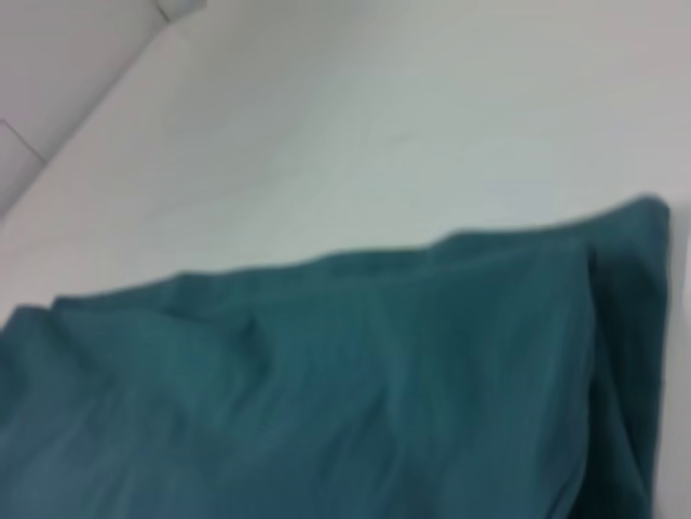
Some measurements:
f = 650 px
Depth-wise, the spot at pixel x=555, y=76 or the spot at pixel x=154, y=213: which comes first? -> spot at pixel x=555, y=76
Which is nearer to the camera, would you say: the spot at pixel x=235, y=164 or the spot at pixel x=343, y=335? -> spot at pixel x=343, y=335
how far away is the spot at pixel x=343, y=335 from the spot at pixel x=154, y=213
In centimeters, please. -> 37
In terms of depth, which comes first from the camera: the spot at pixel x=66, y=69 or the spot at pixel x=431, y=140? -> spot at pixel x=431, y=140
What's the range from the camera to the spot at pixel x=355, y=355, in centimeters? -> 35
